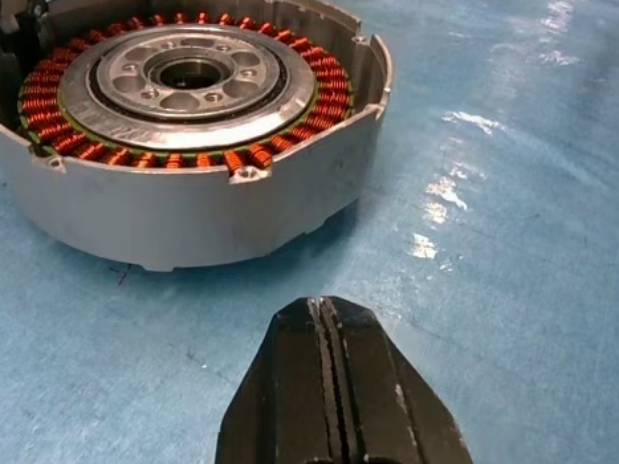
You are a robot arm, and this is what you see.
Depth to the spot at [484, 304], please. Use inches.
5.0in
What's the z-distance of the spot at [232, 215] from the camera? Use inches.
4.1in
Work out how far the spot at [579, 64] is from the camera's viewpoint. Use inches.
8.8in
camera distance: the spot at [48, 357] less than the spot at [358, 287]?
yes
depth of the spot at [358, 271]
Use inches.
5.1in
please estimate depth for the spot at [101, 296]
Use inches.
4.5in
